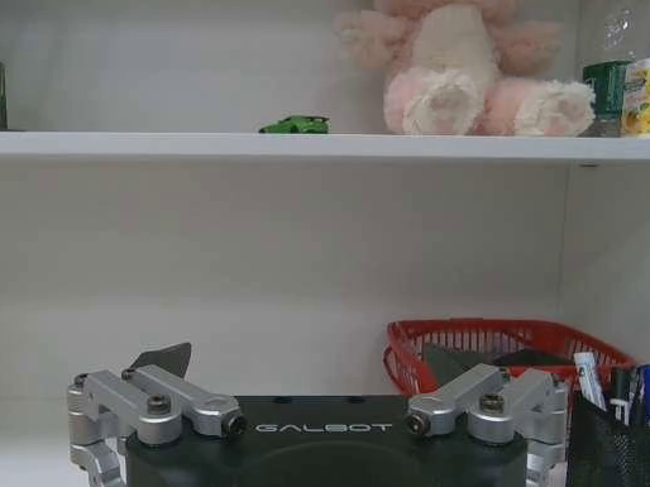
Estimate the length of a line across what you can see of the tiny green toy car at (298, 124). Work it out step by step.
Physical size ~ 6.4 cm
Endpoints: (268, 124), (329, 124)
Size in pixels = 329 - 268 = 61 px
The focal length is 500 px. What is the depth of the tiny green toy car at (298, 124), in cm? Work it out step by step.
Depth = focal length * physical size / size in pixels = 500 * 6.4 / 61 = 52.5 cm
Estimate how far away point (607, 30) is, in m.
0.52
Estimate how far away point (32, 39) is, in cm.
64.0
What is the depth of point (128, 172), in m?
0.66
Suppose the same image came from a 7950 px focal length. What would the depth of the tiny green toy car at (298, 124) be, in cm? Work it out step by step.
Depth = focal length * physical size / size in pixels = 7950 * 6.4 / 61 = 834.1 cm
